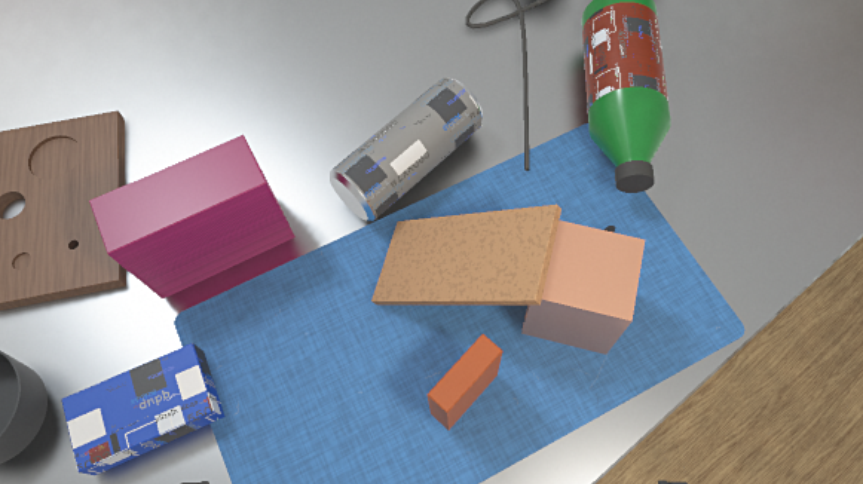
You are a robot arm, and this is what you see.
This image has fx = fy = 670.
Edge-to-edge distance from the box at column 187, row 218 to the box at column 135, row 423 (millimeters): 56
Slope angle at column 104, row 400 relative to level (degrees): 0
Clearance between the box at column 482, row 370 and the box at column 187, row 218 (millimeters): 183
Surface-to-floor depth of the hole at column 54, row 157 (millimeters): 4
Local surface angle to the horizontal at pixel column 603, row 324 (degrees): 90
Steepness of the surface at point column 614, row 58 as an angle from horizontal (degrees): 28
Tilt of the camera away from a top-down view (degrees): 25
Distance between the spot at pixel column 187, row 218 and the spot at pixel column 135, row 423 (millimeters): 150
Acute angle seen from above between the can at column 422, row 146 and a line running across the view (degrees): 45
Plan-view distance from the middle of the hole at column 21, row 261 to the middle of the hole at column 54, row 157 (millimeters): 98
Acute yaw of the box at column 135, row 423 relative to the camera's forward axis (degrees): 70
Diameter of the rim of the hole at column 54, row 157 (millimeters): 45
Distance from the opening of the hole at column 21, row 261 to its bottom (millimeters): 3
